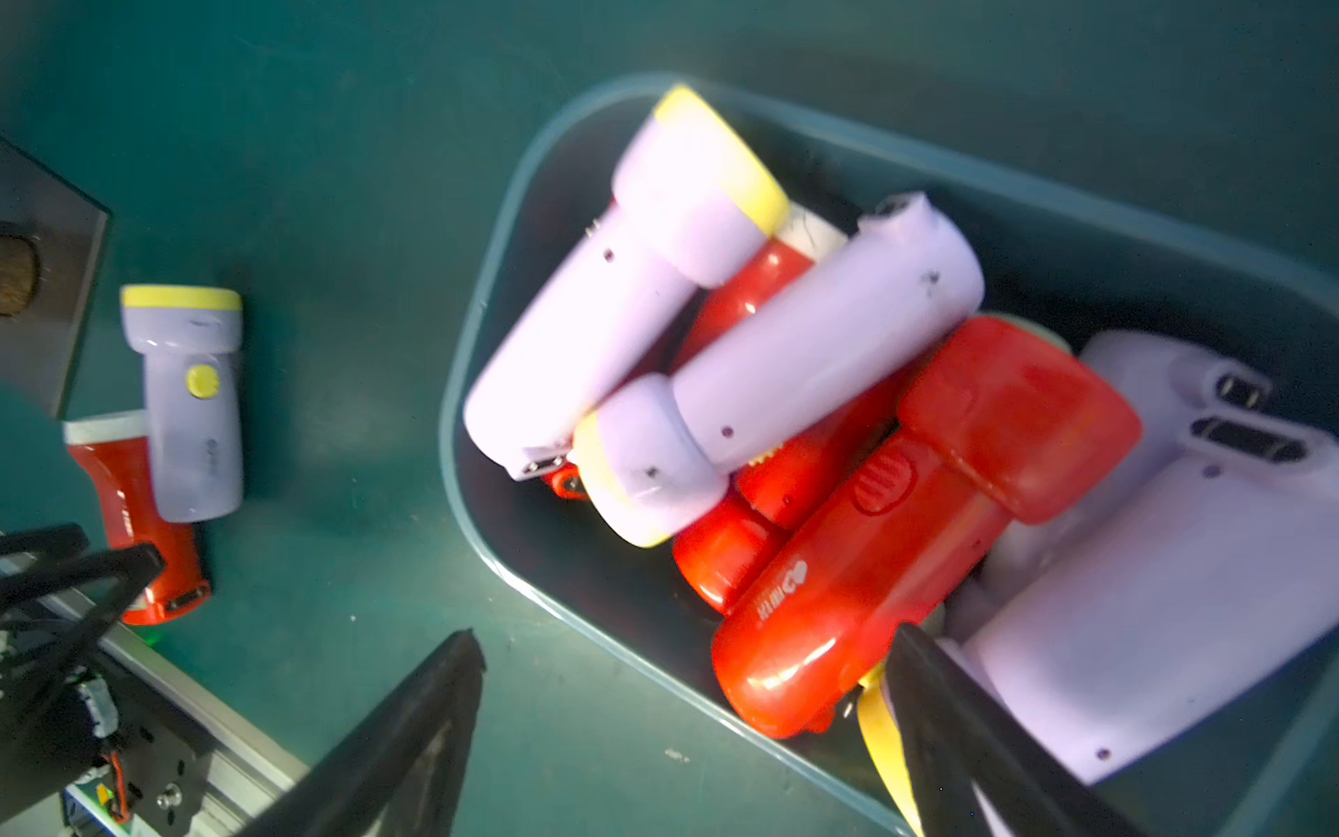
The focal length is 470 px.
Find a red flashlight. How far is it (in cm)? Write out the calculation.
Pixel: (1020, 428)
Opposite edges: (727, 698), (1075, 360)
Apparent span = sqrt((1075 - 727)**2 + (698 - 360)**2) = 485 px
Actual span ~ 12.0 cm
Distance = focal length * actual span / apparent span = 470 * 12.0 / 485 = 11.6 cm
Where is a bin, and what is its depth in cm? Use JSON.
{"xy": [1090, 266], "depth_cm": 13.0}
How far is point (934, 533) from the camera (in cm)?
11.9
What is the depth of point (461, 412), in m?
0.164
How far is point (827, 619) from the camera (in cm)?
12.6
